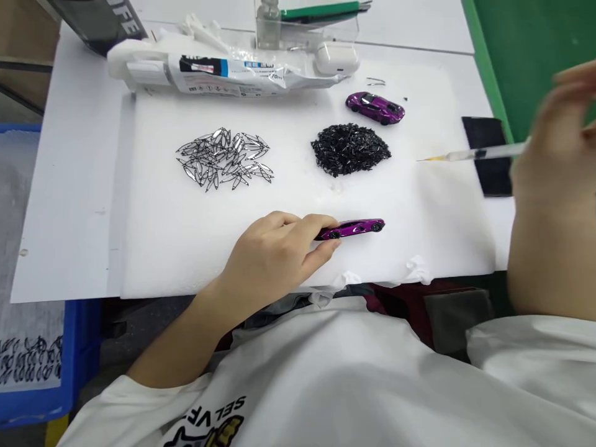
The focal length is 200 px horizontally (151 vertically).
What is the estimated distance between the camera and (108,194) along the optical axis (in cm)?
20.4

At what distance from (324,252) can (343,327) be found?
0.587 feet

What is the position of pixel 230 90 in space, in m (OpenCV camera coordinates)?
(-0.077, -0.200, 0.220)

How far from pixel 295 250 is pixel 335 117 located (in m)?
0.234

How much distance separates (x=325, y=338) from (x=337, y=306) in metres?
0.095

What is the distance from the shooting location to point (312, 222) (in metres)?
0.155

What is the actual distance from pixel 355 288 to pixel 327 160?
0.967 ft

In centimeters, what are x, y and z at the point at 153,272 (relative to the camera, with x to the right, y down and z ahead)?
(-13.9, 6.2, 18.0)

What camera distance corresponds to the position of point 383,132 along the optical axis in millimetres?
257

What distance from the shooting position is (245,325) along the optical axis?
10.95 inches

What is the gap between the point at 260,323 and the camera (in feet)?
0.944

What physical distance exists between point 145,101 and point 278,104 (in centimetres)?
14.9

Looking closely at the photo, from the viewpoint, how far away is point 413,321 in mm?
765

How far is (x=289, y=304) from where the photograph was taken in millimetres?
308

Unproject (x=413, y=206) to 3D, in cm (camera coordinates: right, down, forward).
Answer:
(13.5, -2.6, 23.9)

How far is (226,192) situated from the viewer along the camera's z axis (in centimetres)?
20.5

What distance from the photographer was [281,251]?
143mm
